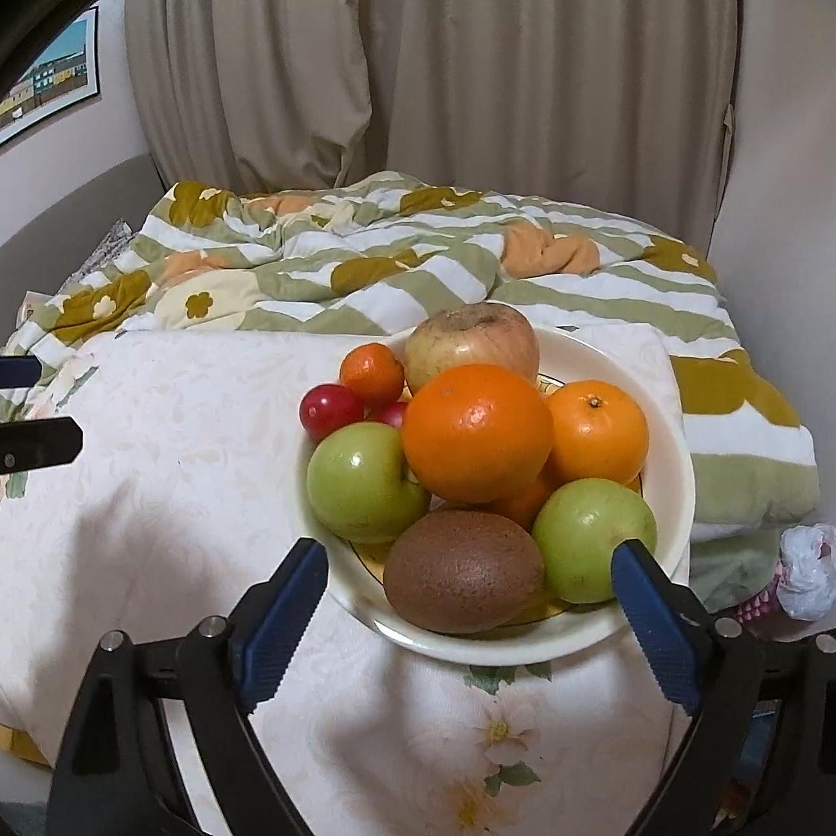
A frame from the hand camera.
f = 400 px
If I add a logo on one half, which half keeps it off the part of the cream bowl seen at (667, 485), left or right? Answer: Left.
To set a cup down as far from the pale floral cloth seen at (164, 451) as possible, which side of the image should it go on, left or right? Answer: Right.
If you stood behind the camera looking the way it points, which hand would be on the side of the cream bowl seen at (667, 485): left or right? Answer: Right.
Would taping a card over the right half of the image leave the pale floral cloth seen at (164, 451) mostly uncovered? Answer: Yes.
